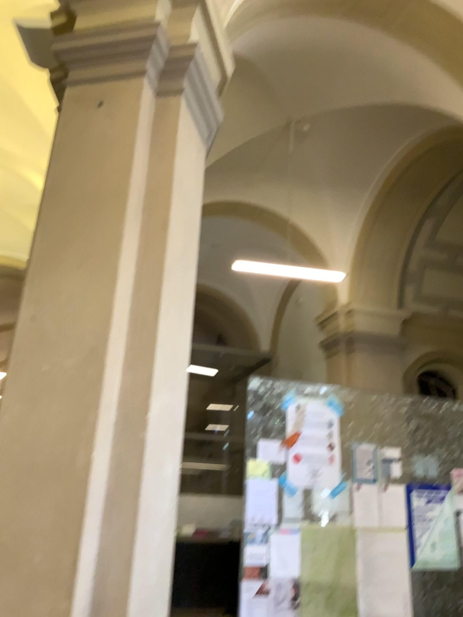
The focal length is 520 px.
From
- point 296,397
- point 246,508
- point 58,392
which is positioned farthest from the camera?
point 296,397

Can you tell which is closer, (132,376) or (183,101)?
(132,376)

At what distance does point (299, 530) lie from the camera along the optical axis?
359 centimetres

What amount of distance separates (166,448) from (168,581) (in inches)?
27.5

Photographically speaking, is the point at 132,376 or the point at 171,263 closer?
the point at 132,376

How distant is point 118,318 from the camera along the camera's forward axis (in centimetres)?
277

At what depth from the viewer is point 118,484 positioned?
8.23 ft

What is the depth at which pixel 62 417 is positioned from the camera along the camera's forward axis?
8.21 ft

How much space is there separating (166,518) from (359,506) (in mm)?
1670

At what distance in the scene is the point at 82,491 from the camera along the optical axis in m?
2.34

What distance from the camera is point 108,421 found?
2.59 m

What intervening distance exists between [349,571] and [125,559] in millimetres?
1897

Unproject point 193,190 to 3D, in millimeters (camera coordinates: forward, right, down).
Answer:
(3471, -266, -783)

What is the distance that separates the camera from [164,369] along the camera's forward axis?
2889mm

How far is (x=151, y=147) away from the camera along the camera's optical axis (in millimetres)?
3170

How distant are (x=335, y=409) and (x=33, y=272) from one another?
241cm

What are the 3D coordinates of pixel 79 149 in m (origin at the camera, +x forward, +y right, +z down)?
(3.11, -0.92, -0.95)

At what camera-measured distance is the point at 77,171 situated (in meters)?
3.05

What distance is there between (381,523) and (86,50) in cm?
384

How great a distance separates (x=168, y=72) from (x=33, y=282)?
164cm

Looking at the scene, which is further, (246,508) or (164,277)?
(246,508)

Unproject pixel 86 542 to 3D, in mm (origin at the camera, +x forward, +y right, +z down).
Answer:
(2303, -649, 1050)

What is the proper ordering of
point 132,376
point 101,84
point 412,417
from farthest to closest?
point 412,417, point 101,84, point 132,376
